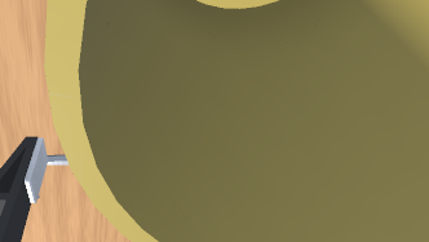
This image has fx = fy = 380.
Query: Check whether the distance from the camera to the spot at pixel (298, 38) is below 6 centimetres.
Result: No
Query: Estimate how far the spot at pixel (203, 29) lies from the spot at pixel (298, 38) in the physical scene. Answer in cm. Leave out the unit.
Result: 2.8
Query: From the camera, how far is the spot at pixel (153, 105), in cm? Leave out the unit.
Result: 7.0
